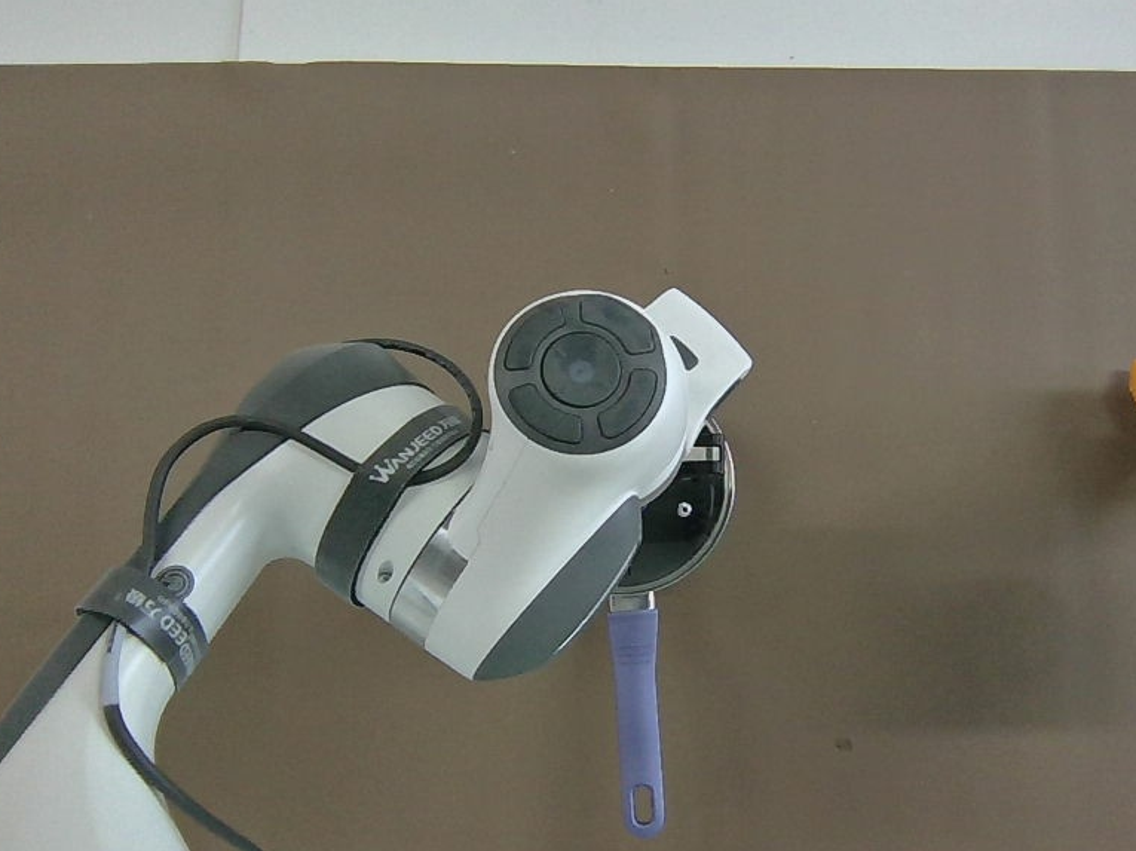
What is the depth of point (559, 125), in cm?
92.7
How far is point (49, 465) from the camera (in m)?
0.866
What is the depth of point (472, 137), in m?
0.925
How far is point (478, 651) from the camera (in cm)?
43.9
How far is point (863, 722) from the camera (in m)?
0.853
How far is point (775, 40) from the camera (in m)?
0.939
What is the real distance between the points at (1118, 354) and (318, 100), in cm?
75.1
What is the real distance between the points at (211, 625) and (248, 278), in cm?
54.7
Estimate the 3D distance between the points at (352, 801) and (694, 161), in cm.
62.8
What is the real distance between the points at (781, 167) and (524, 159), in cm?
23.3
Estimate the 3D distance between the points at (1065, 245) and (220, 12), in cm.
79.9
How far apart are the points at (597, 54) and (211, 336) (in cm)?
42.8
